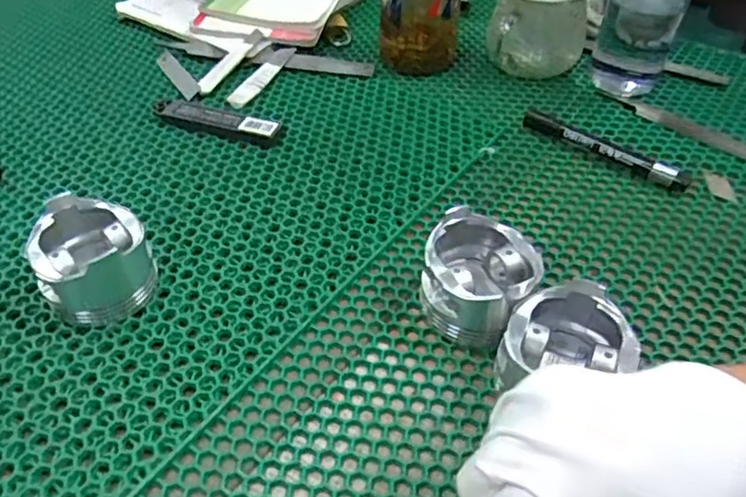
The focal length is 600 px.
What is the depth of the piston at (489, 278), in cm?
39.4
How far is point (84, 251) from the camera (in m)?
0.372
